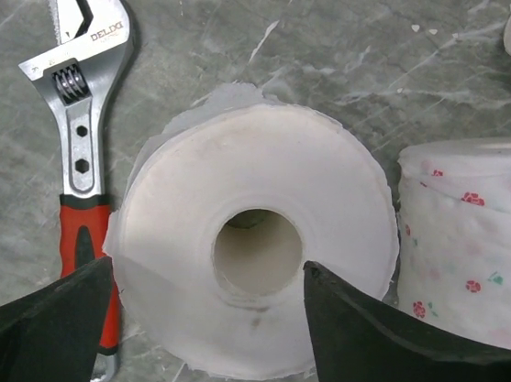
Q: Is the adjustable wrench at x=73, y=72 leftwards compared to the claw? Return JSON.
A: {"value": true}
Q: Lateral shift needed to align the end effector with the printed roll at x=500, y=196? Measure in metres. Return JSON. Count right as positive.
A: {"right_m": 0.120}
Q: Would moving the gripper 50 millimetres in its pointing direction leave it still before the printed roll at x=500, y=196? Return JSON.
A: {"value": false}
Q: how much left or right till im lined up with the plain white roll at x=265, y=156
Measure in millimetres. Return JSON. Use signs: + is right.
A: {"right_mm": 22}
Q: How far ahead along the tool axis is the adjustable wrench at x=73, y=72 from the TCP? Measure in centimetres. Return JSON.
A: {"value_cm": 12.7}
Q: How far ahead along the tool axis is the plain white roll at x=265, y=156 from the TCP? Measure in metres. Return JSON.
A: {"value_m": 0.030}
